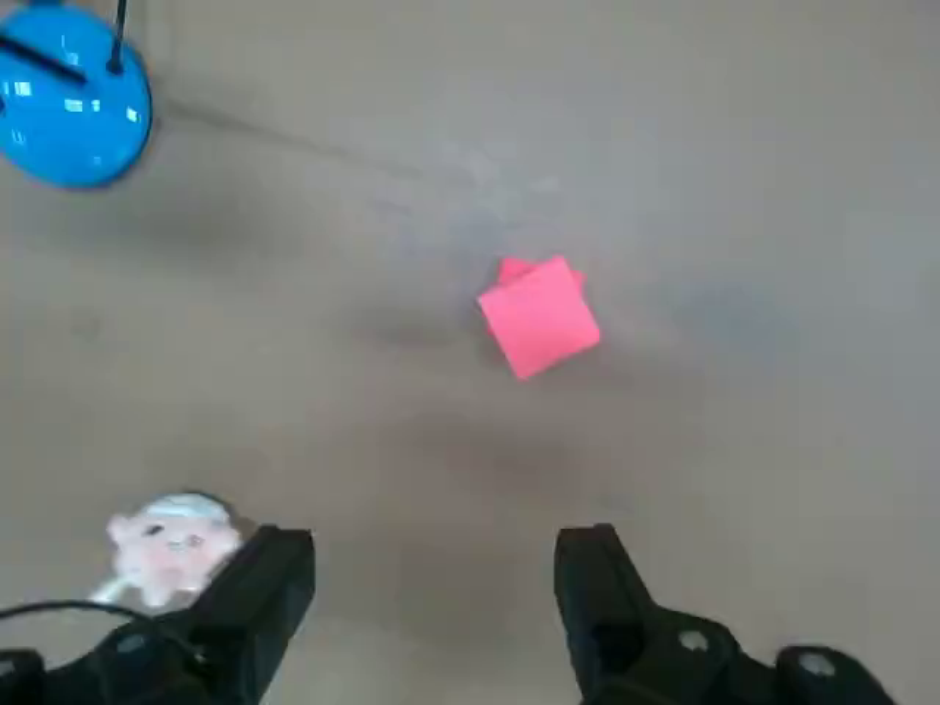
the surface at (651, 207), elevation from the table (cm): 0.0
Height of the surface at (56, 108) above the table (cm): 2.1
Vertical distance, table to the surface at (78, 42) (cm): 1.9
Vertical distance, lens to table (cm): 48.5
